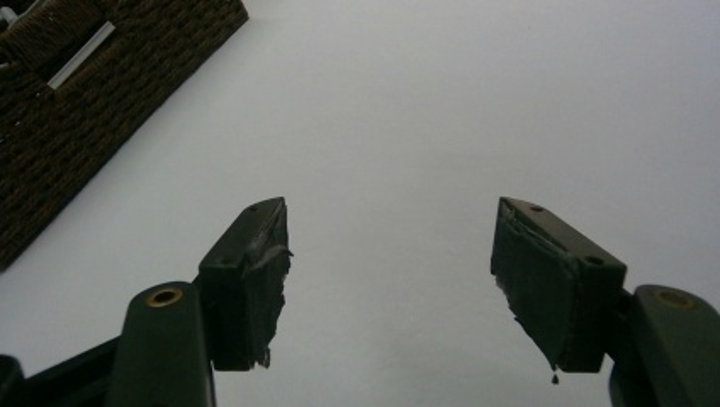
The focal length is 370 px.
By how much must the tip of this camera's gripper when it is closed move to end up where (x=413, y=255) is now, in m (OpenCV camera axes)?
(0.021, 0.019, 0.086)

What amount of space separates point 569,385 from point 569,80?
18.0cm

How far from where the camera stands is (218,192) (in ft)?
0.928

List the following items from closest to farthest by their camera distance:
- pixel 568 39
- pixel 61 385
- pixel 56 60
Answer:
1. pixel 61 385
2. pixel 568 39
3. pixel 56 60

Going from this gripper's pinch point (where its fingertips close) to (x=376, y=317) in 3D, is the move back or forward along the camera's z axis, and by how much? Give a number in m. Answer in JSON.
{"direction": "forward", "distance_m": 0.073}

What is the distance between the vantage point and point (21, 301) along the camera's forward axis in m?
0.286

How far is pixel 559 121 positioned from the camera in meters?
0.216

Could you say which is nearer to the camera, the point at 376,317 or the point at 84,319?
the point at 376,317

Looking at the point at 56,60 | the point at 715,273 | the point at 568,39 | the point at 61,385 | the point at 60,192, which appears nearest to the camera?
the point at 61,385

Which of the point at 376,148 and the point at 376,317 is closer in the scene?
the point at 376,317

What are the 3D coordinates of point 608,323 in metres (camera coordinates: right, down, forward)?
(0.047, 0.022, 0.068)

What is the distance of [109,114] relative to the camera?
353 mm

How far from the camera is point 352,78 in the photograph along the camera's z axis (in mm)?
309

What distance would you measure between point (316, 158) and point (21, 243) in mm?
277

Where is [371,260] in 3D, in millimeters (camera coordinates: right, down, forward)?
(7, 31, 205)

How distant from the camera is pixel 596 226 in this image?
0.574 feet

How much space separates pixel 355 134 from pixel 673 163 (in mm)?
182

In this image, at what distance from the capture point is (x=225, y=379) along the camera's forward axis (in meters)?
0.194

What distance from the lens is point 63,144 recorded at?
1.075 ft

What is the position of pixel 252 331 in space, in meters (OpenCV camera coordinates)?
(-0.021, 0.026, 0.074)

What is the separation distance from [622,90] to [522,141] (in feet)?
0.213

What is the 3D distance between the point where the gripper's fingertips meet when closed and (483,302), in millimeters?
87

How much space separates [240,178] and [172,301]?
0.225 m

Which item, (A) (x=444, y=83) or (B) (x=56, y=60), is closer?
(A) (x=444, y=83)

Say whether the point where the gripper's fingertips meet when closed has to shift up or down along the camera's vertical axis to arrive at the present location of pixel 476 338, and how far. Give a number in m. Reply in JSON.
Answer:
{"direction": "down", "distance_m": 0.052}

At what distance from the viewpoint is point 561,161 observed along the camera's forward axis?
0.201 metres

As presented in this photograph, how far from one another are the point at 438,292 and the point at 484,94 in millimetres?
143
